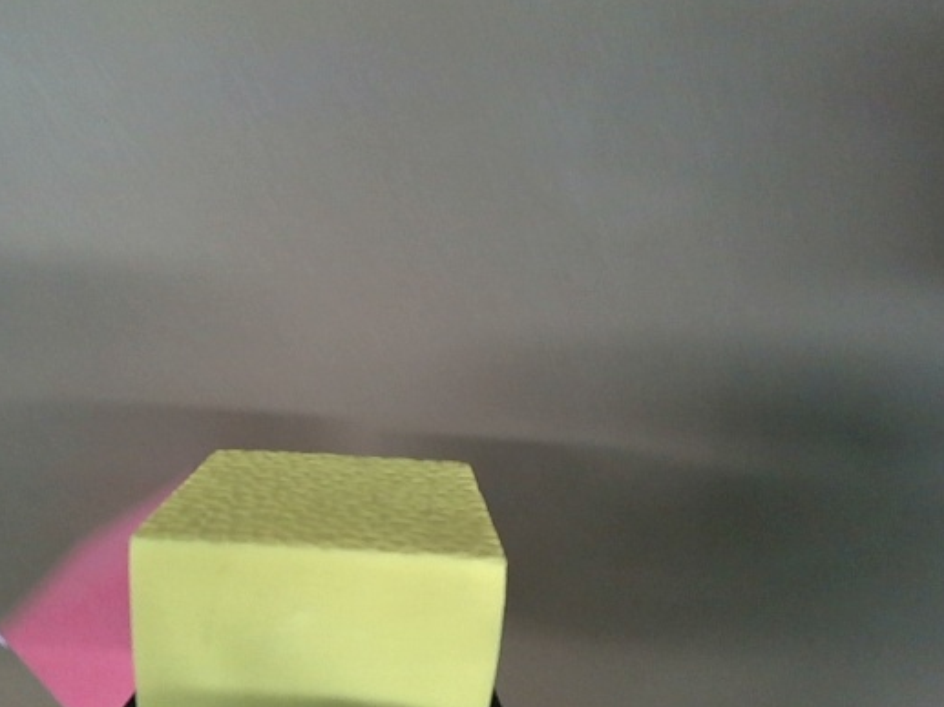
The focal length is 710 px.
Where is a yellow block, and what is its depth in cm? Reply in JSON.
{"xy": [318, 594], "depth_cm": 10.9}
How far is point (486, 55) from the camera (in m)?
0.219
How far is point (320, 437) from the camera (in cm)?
25.6
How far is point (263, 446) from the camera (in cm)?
25.7
